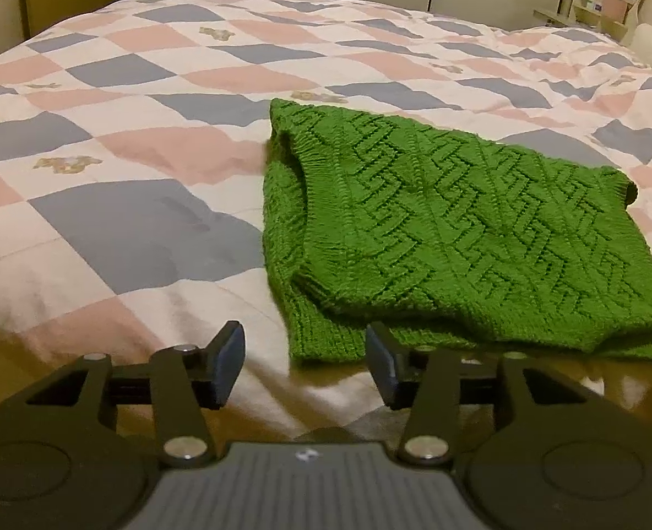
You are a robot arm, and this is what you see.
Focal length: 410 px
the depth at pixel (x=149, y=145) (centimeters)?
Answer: Roughly 38.8 cm.
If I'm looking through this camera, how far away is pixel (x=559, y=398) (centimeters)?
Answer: Roughly 7.9 cm.
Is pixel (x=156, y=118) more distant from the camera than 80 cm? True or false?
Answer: False.
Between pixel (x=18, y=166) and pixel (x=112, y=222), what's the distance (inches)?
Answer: Roughly 6.6 in.
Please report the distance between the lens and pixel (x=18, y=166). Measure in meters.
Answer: Roughly 0.320 m.
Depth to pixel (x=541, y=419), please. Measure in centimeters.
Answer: Roughly 6.6 cm.
